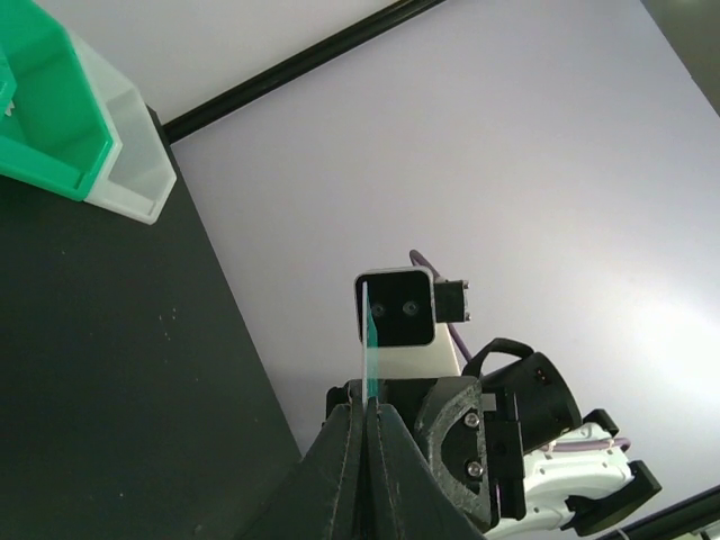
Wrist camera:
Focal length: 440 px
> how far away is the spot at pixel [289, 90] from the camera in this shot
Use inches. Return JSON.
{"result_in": 35.0}
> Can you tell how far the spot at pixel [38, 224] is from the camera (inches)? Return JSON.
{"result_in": 15.6}
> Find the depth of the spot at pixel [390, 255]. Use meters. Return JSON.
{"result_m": 0.818}
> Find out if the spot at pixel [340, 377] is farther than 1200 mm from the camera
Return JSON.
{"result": false}
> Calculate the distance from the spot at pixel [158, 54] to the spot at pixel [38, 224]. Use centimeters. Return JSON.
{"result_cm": 47.1}
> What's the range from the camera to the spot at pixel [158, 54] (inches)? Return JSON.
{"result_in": 28.9}
